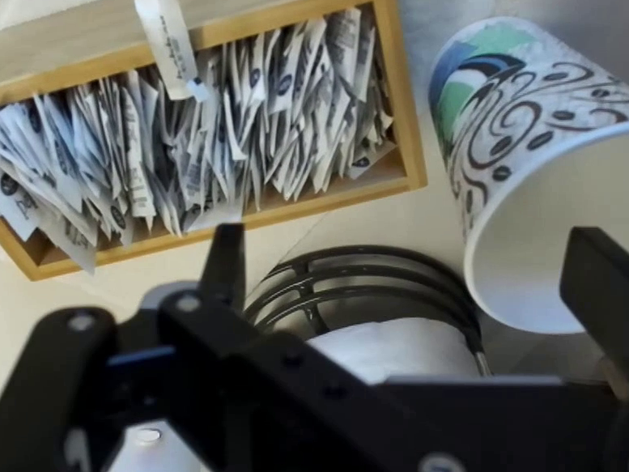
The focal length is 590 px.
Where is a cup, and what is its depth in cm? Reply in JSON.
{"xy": [568, 155], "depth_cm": 16.9}
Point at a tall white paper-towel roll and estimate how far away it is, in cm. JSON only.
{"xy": [414, 346], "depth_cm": 30.1}
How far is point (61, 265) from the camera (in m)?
0.255
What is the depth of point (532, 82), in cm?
20.2
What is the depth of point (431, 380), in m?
0.098
